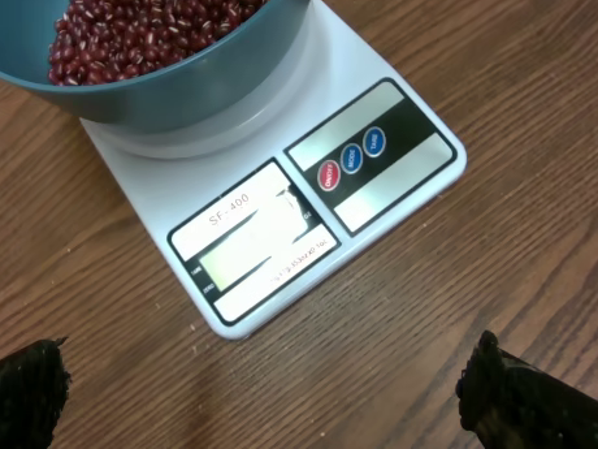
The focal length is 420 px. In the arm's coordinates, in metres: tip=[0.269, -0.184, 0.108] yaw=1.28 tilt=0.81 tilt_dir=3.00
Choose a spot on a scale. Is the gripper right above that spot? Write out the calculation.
Scale: pixel (268, 189)
Going straight down, the gripper lands at: (307, 366)
Error right in the image ≈ -0.016 m
Error up in the image ≈ 0.084 m
Image right, in the arm's axes = (cos(yaw), sin(yaw)) = (cos(1.28), sin(1.28)) = (0.287, 0.958)
Image up, in the arm's axes = (-sin(yaw), cos(yaw)) = (-0.958, 0.287)
Move = error right × image right + error up × image up = -0.016 × (0.287, 0.958) + 0.084 × (-0.958, 0.287) = (-0.085, 0.009) m
New position = tip + move = (0.269, -0.184) + (-0.085, 0.009) = (0.184, -0.175) m
Distance to move = √((-0.085)² + 0.009²) = 0.085 m
Lined up (within 0.02 m)? 0.085 ≥ 0.02, so no
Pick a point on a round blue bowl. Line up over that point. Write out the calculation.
Round blue bowl: pixel (0, 13)
Going straight down, the gripper lands at: (307, 366)
Error right in the image ≈ -0.134 m
Error up in the image ≈ 0.156 m
Image right, in the arm's axes = (cos(yaw), sin(yaw)) = (cos(1.28), sin(1.28)) = (0.287, 0.958)
Image up, in the arm's axes = (-sin(yaw), cos(yaw)) = (-0.958, 0.287)
Move = error right × image right + error up × image up = -0.134 × (0.287, 0.958) + 0.156 × (-0.958, 0.287) = (-0.188, -0.084) m
New position = tip + move = (0.269, -0.184) + (-0.188, -0.084) = (0.081, -0.268) m
Distance to move = √((-0.188)² + (-0.084)²) = 0.206 m
Lined up already (within 0.02 m)? 0.206 ≥ 0.02, so no
